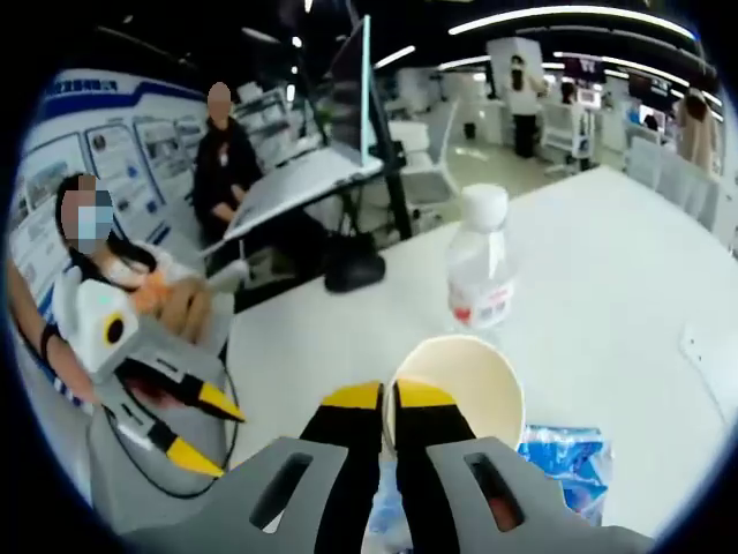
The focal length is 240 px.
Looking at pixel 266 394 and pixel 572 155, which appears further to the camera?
pixel 572 155

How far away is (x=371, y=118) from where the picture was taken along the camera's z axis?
16.11 inches

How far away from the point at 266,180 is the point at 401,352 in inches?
19.37

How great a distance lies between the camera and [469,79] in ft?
9.329

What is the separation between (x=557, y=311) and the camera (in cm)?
24.2

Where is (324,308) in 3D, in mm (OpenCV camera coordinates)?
(-79, 54, 347)

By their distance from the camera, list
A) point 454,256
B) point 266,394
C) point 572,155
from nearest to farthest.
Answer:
point 454,256 < point 266,394 < point 572,155

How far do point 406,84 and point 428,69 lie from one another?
500 millimetres

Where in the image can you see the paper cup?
(452, 388)

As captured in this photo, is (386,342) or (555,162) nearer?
(386,342)

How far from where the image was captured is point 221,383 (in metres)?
0.273

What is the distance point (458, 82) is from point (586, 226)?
13.603ft

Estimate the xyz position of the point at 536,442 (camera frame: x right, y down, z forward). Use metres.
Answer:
(0.125, 0.135, 0.127)

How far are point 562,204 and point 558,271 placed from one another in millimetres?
235

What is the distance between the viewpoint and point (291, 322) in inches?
13.35

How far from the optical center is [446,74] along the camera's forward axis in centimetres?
302.4

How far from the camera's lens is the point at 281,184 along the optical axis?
0.418 metres

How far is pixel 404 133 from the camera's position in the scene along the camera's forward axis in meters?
1.576
